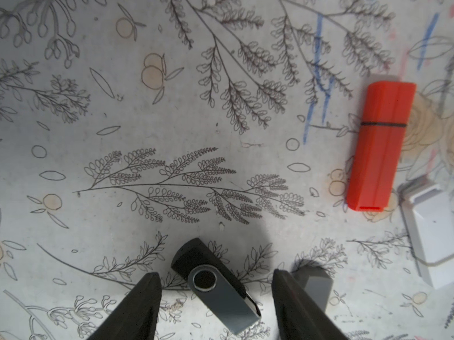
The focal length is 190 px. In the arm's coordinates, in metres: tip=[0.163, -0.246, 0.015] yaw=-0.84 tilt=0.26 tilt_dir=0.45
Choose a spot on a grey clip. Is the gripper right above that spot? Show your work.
Grey clip: pixel (214, 291)
Spot straight below the gripper: (211, 277)
Error right in the image ≈ 0.002 m
Error up in the image ≈ -0.004 m
Image right, in the arm's axes = (cos(yaw), sin(yaw)) = (cos(-0.84), sin(-0.84)) = (0.667, -0.745)
Image up, in the arm's axes = (-sin(yaw), cos(yaw)) = (0.745, 0.667)
Move = error right * image right + error up * image up = 0.002 * (0.667, -0.745) + (-0.004) * (0.745, 0.667) = (-0.002, -0.004) m
New position = tip + move = (0.163, -0.246) + (-0.002, -0.004) = (0.161, -0.250) m
Length of the move = sqrt((-0.002)^2 + (-0.004)^2) = 0.004 m
Lined up (within 0.02 m)? 0.004 < 0.02, so yes
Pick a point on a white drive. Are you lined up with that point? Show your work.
White drive: pixel (432, 235)
Spot straight below the gripper: (211, 277)
Error right in the image ≈ 0.111 m
Error up in the image ≈ 0.019 m
Image right, in the arm's axes = (cos(yaw), sin(yaw)) = (cos(-0.84), sin(-0.84)) = (0.667, -0.745)
Image up, in the arm's axes = (-sin(yaw), cos(yaw)) = (0.745, 0.667)
Move = error right * image right + error up * image up = 0.111 * (0.667, -0.745) + 0.019 * (0.745, 0.667) = (0.088, -0.070) m
New position = tip + move = (0.163, -0.246) + (0.088, -0.070) = (0.251, -0.316) m
Length of the move = sqrt(0.088^2 + (-0.070)^2) = 0.112 m
Lined up (within 0.02 m)? 0.112 >= 0.02, so no
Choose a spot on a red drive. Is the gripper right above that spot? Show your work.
Red drive: pixel (379, 146)
Spot straight below the gripper: (211, 277)
Error right in the image ≈ 0.075 m
Error up in the image ≈ 0.060 m
Image right, in the arm's axes = (cos(yaw), sin(yaw)) = (cos(-0.84), sin(-0.84)) = (0.667, -0.745)
Image up, in the arm's axes = (-sin(yaw), cos(yaw)) = (0.745, 0.667)
Move = error right * image right + error up * image up = 0.075 * (0.667, -0.745) + 0.060 * (0.745, 0.667) = (0.095, -0.016) m
New position = tip + move = (0.163, -0.246) + (0.095, -0.016) = (0.258, -0.262) m
Length of the move = sqrt(0.095^2 + (-0.016)^2) = 0.096 m
Lined up (within 0.02 m)? 0.096 >= 0.02, so no
